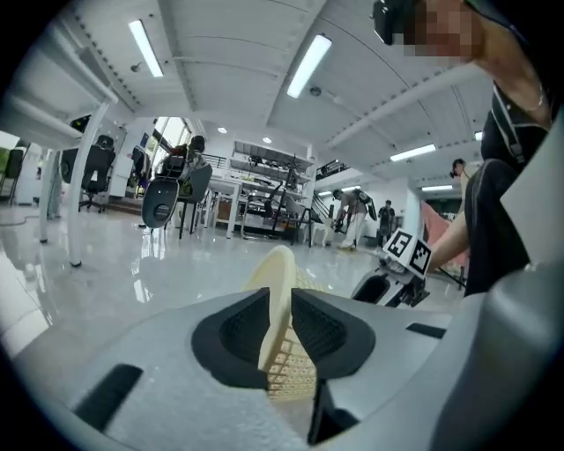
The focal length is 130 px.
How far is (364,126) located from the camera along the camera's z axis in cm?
229.4

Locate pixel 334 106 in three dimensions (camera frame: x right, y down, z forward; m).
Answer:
(1.126, -2.458, 2.166)

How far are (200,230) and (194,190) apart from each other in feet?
3.08

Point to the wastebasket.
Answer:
(279,282)

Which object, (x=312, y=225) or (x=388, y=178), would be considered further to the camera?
(x=388, y=178)

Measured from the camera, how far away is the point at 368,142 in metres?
2.98

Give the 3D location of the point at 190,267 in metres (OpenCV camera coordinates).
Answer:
(-0.518, 0.260, 0.657)

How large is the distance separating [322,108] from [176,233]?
3538 mm

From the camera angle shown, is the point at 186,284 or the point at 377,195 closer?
the point at 186,284

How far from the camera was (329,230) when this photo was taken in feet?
9.04

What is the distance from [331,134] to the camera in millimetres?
3133

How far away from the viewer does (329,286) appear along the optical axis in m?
0.74

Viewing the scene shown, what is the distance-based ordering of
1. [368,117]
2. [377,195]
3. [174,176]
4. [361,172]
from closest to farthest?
[174,176], [368,117], [361,172], [377,195]

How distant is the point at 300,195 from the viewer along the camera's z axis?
2.92m

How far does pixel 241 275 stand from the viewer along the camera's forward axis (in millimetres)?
723

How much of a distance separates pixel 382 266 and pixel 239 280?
639 millimetres

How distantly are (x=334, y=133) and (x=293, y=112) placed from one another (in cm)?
126.4

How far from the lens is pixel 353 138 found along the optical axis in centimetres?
304.6
